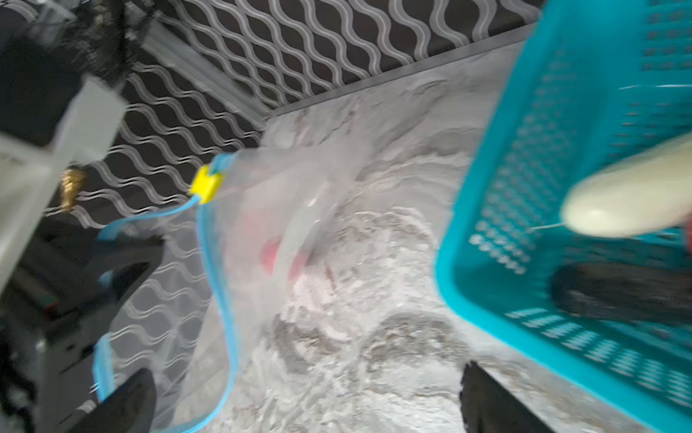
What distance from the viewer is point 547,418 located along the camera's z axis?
10.35 inches

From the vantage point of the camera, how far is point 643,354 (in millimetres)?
233

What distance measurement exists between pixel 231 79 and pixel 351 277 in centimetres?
49.9

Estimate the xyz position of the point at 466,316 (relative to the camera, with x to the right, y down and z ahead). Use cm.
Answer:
(7.8, 6.2, 21.8)

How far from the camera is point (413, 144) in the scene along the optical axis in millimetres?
420

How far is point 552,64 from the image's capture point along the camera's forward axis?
25.5 centimetres

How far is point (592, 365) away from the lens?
17.7 cm

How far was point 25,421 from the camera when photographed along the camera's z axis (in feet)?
0.358

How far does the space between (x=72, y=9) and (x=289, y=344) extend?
0.585 meters

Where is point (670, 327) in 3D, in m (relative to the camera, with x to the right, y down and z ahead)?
(0.216, 0.069, 0.240)

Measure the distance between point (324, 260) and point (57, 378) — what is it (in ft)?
1.156

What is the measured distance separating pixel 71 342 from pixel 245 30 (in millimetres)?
544

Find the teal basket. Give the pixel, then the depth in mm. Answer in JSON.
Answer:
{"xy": [601, 60], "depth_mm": 285}

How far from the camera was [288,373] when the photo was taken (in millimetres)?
422

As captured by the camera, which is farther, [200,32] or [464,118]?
[200,32]

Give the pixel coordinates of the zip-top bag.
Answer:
(289, 208)

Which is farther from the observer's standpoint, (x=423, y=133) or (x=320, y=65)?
(x=320, y=65)

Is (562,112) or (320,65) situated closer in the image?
(562,112)

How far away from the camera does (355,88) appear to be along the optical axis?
556 millimetres
